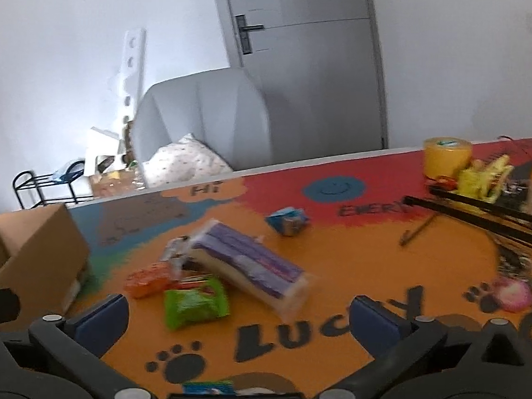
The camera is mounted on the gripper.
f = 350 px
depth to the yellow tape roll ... 17.5 inches
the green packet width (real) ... 1.3 inches
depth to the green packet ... 12.3 inches
